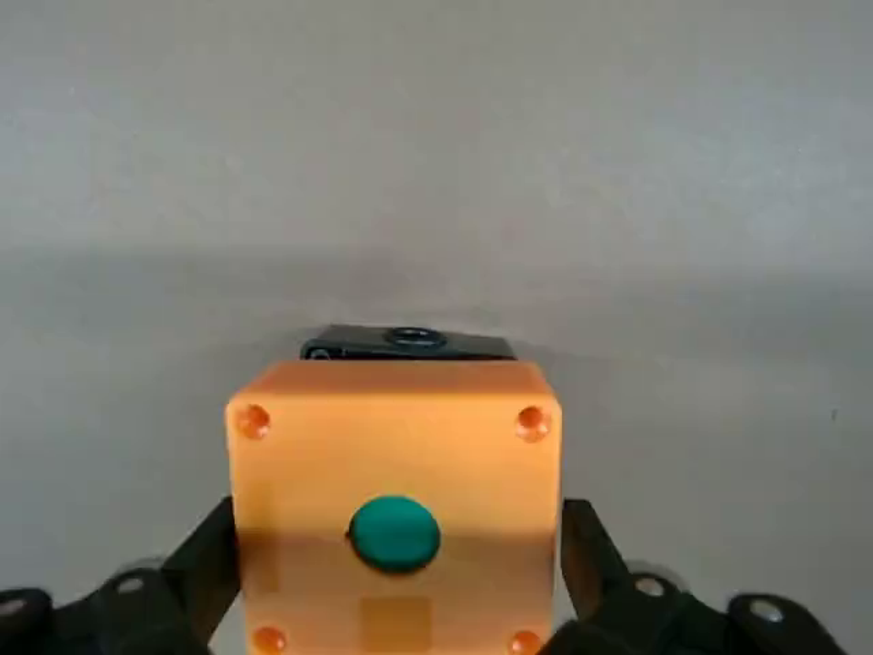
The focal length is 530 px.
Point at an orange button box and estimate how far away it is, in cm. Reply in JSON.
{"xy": [394, 505], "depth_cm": 12.2}
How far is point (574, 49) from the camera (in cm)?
17.7
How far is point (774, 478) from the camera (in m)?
0.20
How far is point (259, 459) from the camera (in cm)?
12.1
